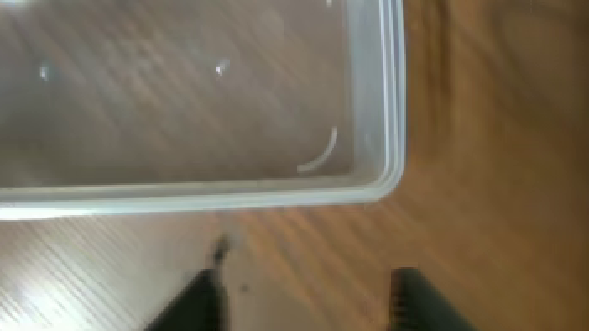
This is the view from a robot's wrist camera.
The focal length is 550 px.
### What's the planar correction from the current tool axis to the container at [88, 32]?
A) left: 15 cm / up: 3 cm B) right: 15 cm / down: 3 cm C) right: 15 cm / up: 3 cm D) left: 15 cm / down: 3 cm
D)

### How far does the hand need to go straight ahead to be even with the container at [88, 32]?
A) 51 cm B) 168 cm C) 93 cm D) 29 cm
D)

